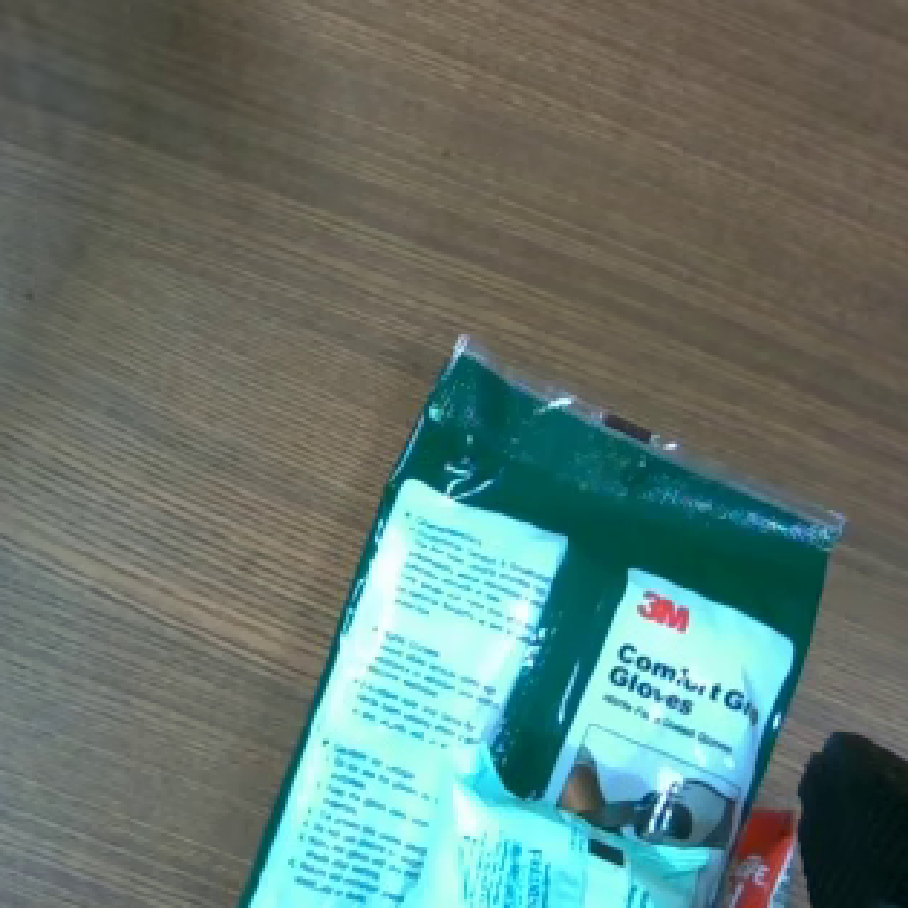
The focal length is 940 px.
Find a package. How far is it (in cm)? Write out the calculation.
Pixel: (586, 601)
Edge pixels: (333, 654), (750, 800)
Span in the image = √((750 - 333)² + (800 - 654)²) = 442 px
Actual span ≈ 12.7 cm
Distance = focal length · actual span / span in the image = 940 · 12.7 / 442 = 27.0 cm
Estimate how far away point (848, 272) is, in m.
0.313
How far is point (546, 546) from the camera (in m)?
0.273
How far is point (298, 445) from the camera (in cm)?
28.6
